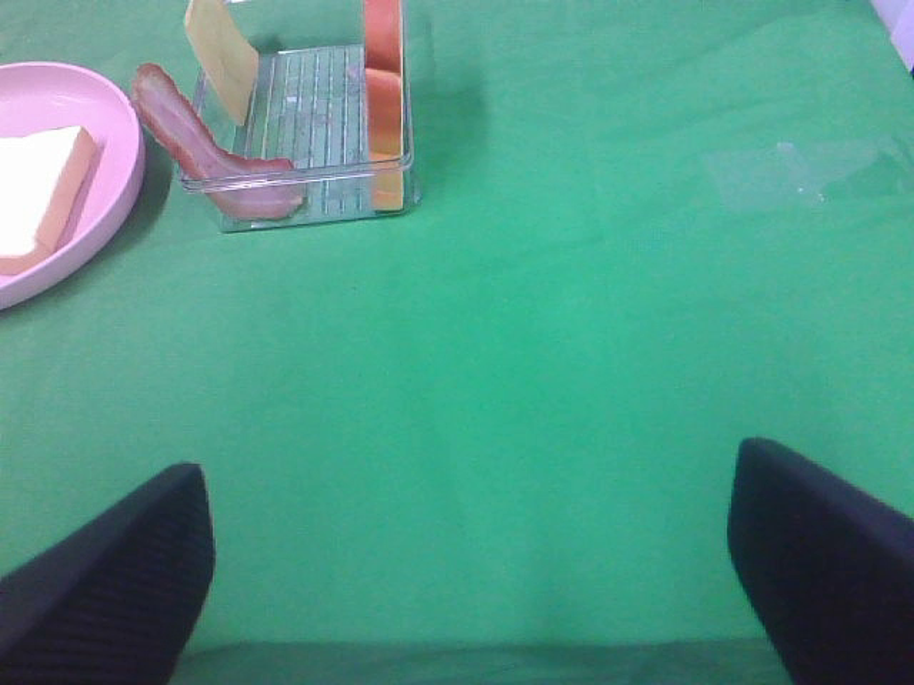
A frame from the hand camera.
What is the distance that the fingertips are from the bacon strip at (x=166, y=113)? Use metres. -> approx 0.341 m
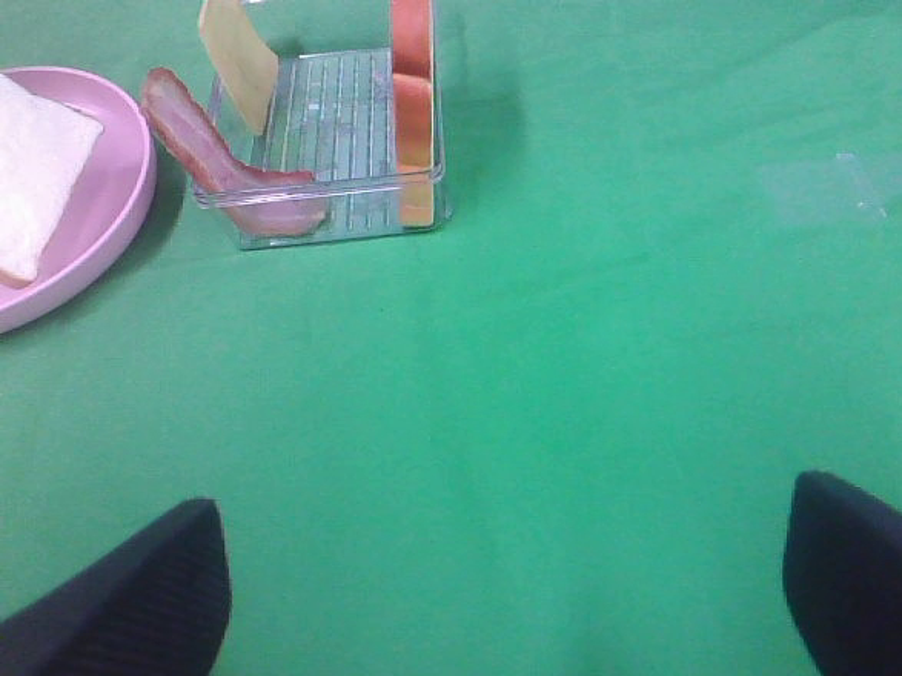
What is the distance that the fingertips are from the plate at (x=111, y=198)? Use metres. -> approx 0.419 m
